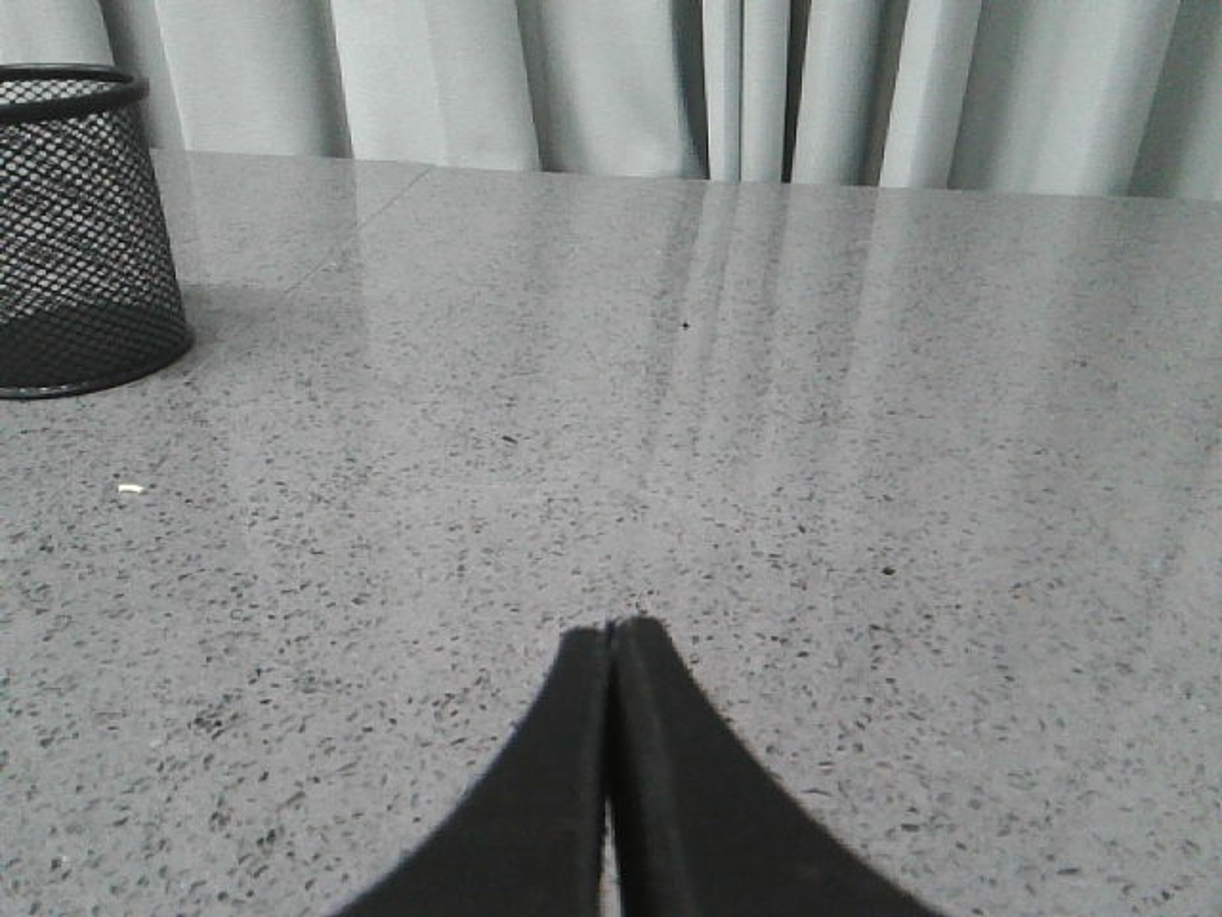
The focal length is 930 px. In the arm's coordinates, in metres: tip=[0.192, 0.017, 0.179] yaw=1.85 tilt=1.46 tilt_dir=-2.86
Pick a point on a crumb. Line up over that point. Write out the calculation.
Crumb: pixel (130, 488)
Going straight down, the gripper lands: below the image
Gap right in the image ≈ -0.143 m
Gap up in the image ≈ 0.153 m
Image right, in the arm's axes = (cos(yaw), sin(yaw)) = (cos(1.85), sin(1.85)) = (-0.276, 0.961)
Image up, in the arm's axes = (-sin(yaw), cos(yaw)) = (-0.961, -0.276)
Move = gap right * image right + gap up * image up = -0.143 * (-0.276, 0.961) + 0.153 * (-0.961, -0.276) = (-0.108, -0.180) m
Goal = tip + move = (0.192, 0.017) + (-0.108, -0.180) = (0.084, -0.163) m
Length of the move = sqrt((-0.108)^2 + (-0.180)^2) = 0.210 m
Already lined up (within 0.02 m)? 0.210 >= 0.02, so no
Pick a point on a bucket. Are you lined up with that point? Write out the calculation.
Bucket: pixel (77, 230)
Going straight down, the gripper lands: below the image
Gap right in the image ≈ -0.174 m
Gap up in the image ≈ 0.218 m
Image right, in the arm's axes = (cos(yaw), sin(yaw)) = (cos(1.85), sin(1.85)) = (-0.276, 0.961)
Image up, in the arm's axes = (-sin(yaw), cos(yaw)) = (-0.961, -0.276)
Move = gap right * image right + gap up * image up = -0.174 * (-0.276, 0.961) + 0.218 * (-0.961, -0.276) = (-0.161, -0.227) m
Goal = tip + move = (0.192, 0.017) + (-0.161, -0.227) = (0.031, -0.210) m
Length of the move = sqrt((-0.161)^2 + (-0.227)^2) = 0.278 m
Lined up (within 0.02 m)? 0.278 >= 0.02, so no
